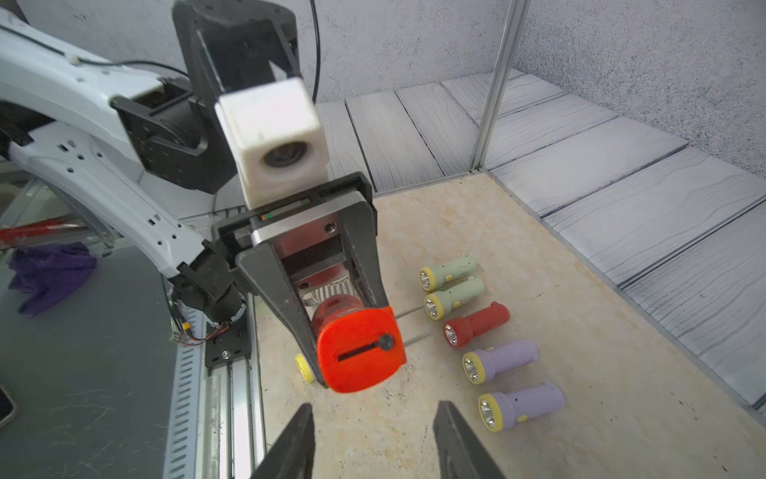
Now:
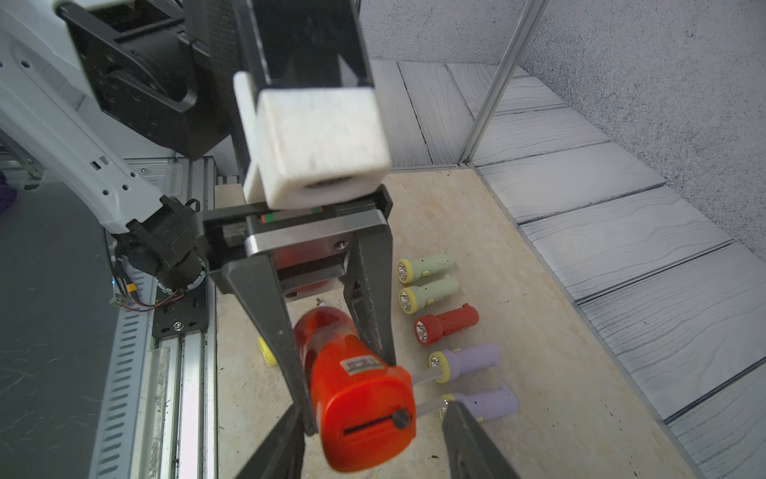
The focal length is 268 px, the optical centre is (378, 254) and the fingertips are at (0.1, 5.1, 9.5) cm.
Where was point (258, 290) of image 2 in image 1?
[263, 270]
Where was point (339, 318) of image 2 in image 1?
[347, 298]
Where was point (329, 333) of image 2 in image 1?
[336, 308]
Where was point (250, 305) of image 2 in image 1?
[260, 283]
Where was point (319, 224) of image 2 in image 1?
[308, 211]
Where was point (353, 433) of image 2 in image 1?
[346, 359]
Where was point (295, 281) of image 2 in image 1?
[304, 272]
